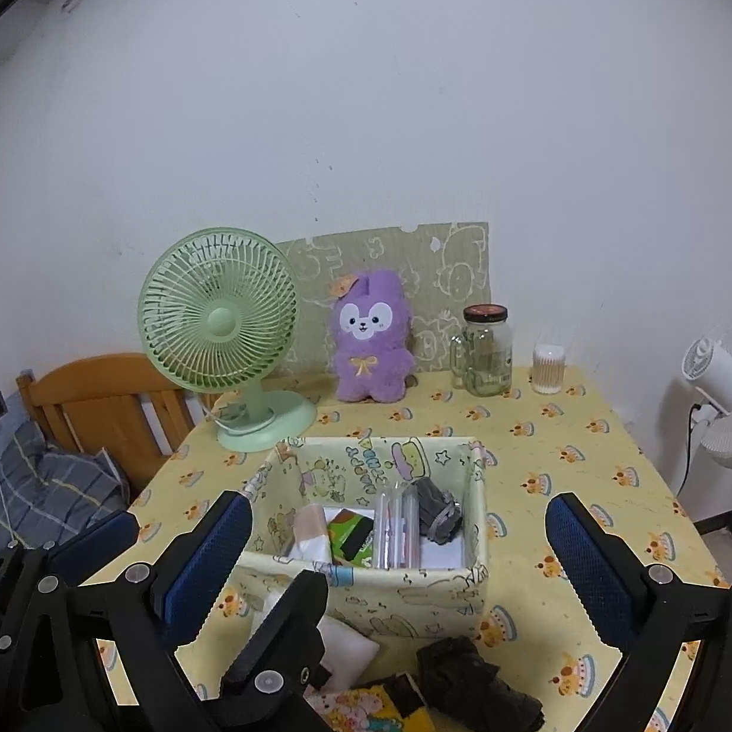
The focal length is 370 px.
Query: After turning the printed photo 360 degrees, which side of the green fan is the purple plush on, right or left?
A) right
B) left
Result: A
Query: If the two vertical halves of the frame changed places, would the green fan be found to the right of the centre line?
A) yes
B) no
Result: A
Query: If the camera may only move in a straight line, which of the green fan or the purple plush is the longer trip to bump?
A) the purple plush
B) the green fan
Result: A
Query: Pulled directly away from the camera, would the green fan lead the way ahead of the purple plush?
A) no
B) yes
Result: A
